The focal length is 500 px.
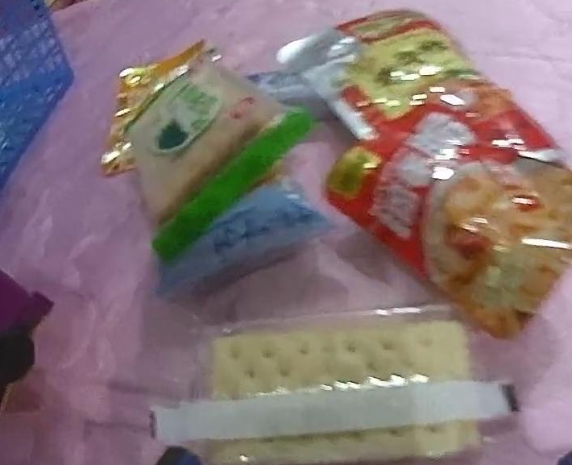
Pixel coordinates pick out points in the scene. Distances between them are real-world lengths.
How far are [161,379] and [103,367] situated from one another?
0.028 metres

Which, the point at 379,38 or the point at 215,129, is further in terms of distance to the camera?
the point at 379,38

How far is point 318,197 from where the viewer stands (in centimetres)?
19.8

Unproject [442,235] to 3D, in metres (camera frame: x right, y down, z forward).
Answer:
(0.047, 0.000, 0.144)

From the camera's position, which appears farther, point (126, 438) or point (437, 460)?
point (126, 438)

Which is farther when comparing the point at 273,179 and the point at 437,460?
the point at 273,179

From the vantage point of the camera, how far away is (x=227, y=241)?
0.168 meters

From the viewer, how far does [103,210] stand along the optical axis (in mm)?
232

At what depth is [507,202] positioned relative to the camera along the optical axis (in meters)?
0.138

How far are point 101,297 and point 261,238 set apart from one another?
80mm

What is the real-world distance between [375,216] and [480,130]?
4.9 centimetres

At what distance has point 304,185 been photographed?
20.5 centimetres

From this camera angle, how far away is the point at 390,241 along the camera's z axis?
16.2cm

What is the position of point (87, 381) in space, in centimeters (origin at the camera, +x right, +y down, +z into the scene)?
(-8.0, 5.4, 17.6)

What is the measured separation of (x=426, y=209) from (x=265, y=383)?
0.238ft

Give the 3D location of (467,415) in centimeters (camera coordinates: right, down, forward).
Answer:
(5.0, 5.1, 12.4)

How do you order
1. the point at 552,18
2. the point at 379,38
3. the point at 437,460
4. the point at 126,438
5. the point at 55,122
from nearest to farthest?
the point at 437,460 → the point at 126,438 → the point at 379,38 → the point at 552,18 → the point at 55,122

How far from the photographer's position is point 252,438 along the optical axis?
0.133m

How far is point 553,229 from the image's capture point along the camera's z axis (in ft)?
0.412

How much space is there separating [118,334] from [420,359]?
0.118 metres

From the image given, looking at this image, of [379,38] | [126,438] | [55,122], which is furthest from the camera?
[55,122]

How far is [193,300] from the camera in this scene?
18.5 centimetres

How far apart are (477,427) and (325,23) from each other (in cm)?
25.1
